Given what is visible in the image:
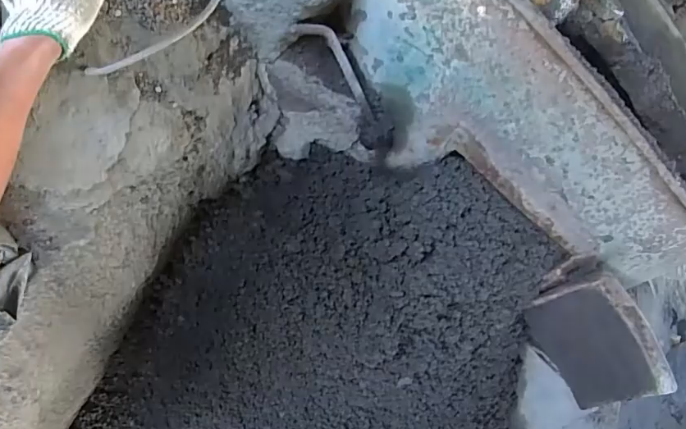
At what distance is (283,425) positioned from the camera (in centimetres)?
93.2

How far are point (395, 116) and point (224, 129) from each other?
12.74 inches

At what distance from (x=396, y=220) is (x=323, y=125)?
0.263m

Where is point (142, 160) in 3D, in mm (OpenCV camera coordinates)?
(-307, -90, 743)

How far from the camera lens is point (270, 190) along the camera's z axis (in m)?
1.043

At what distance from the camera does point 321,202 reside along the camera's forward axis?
98.2cm

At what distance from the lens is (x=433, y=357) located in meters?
0.901

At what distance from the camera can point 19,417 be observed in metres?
0.630

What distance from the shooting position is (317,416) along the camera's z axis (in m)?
0.925

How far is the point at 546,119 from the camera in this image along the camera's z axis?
2.549ft

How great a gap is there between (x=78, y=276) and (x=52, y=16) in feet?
1.624

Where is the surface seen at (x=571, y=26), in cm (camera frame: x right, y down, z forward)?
(64.4, -50.7, 119.1)

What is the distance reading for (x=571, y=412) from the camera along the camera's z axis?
129.8 centimetres

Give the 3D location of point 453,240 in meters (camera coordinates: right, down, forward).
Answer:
(0.200, 0.040, 0.895)

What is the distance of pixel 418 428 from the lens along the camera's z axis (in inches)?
38.29
